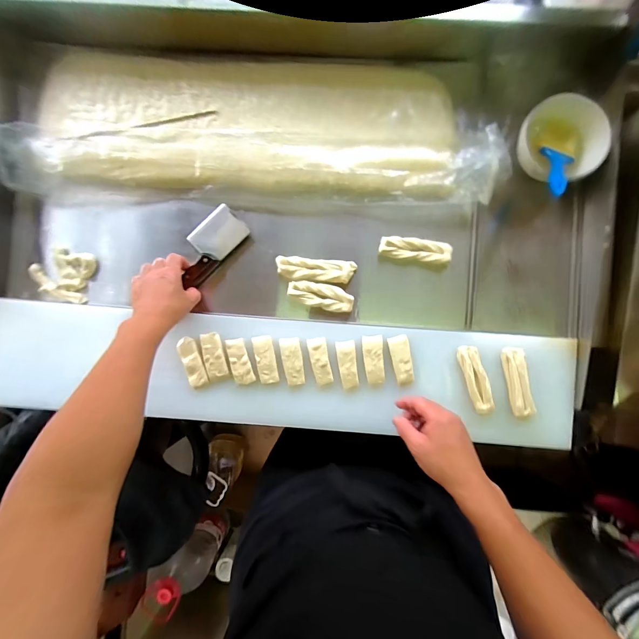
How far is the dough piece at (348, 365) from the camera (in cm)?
55.7
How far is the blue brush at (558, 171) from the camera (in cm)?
50.6
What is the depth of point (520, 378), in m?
0.54
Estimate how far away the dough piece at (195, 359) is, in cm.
56.2
